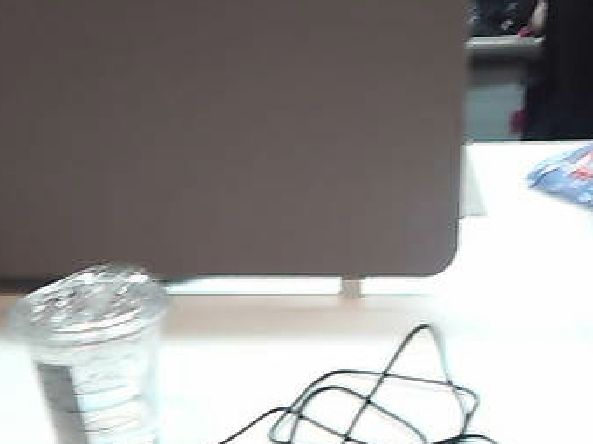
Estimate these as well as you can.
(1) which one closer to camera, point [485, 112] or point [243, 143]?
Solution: Point [243, 143].
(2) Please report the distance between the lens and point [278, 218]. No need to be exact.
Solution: 734mm.
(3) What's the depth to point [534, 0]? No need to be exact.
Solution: 3583mm.
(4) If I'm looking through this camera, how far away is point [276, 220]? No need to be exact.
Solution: 734mm.
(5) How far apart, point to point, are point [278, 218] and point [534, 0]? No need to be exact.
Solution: 3195mm.
